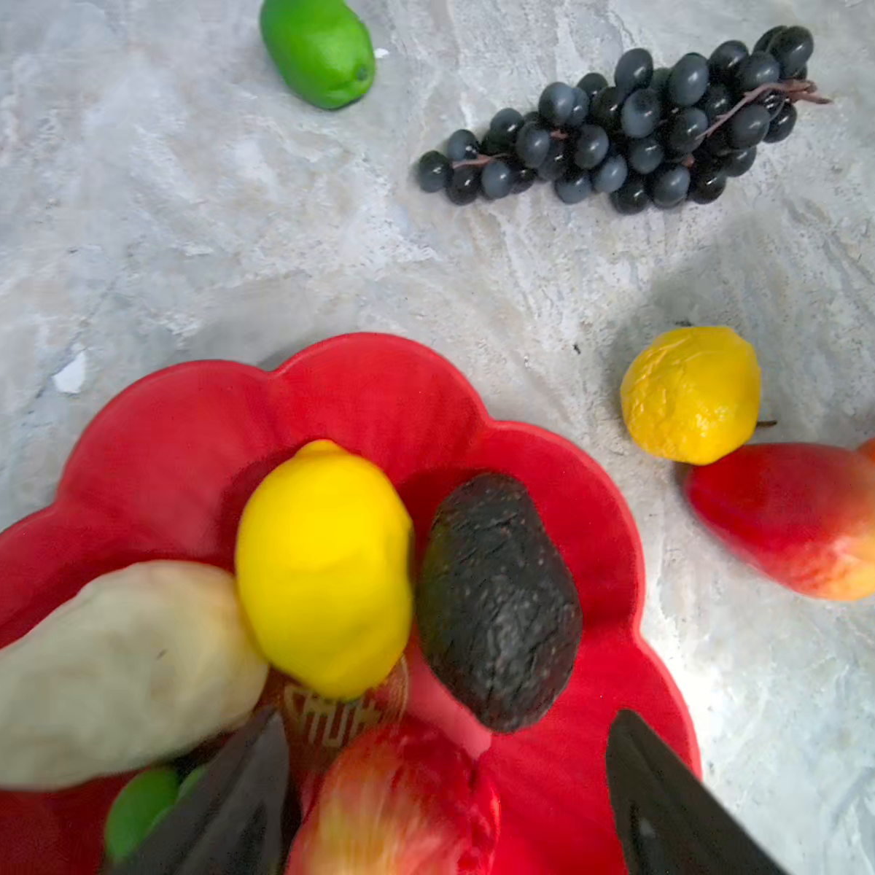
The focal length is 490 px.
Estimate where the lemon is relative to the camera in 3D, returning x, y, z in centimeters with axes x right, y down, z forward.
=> (-4.0, 3.6, 16.3)
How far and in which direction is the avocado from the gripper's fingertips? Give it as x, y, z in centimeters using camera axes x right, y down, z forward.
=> (1.8, -0.5, 6.6)
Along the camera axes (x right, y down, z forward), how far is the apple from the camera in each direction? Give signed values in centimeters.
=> (-1.3, 9.3, 14.2)
